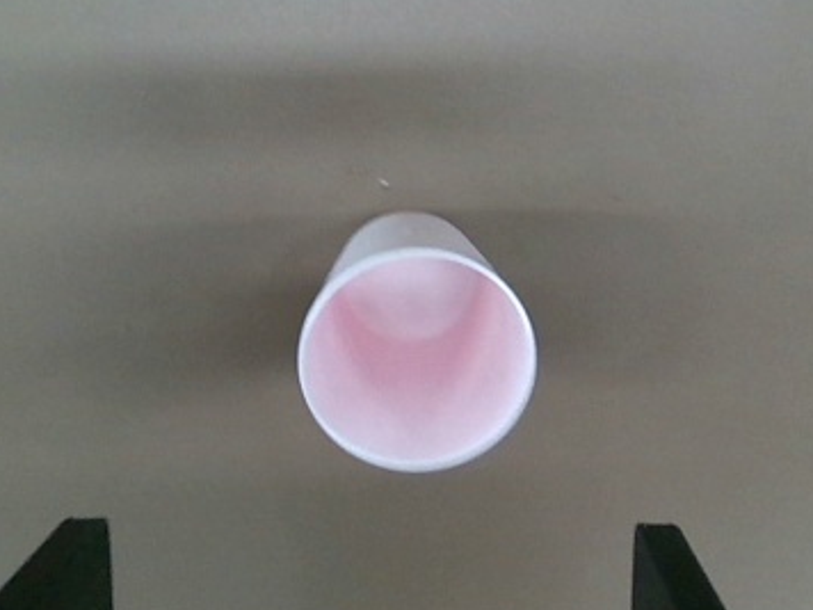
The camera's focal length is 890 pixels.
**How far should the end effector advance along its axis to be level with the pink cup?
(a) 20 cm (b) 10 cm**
a

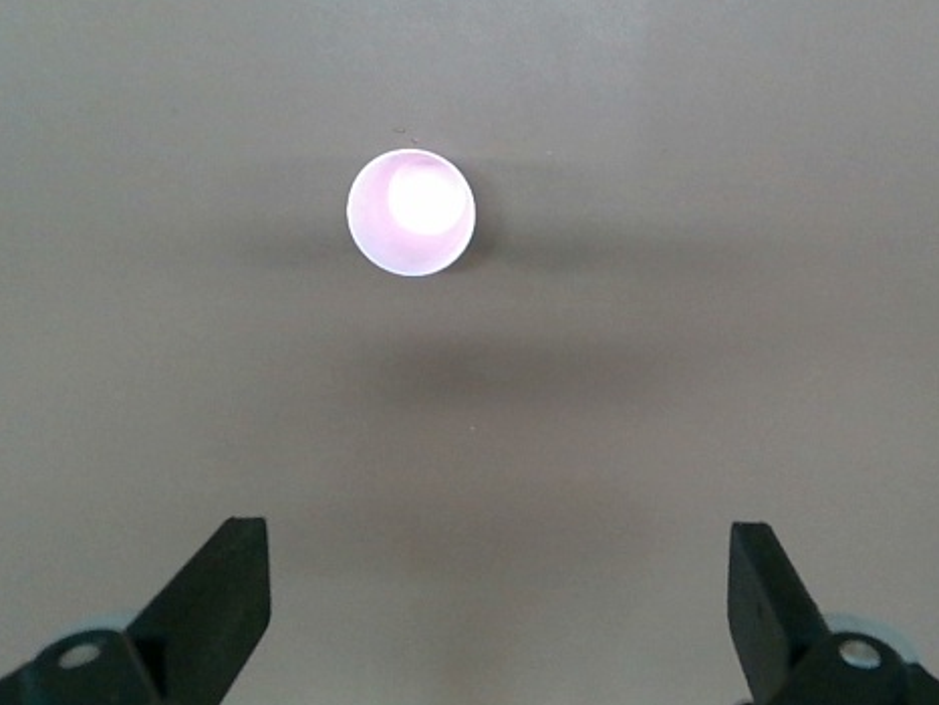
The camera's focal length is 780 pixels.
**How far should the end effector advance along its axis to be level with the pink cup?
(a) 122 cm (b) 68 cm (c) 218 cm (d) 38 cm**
d

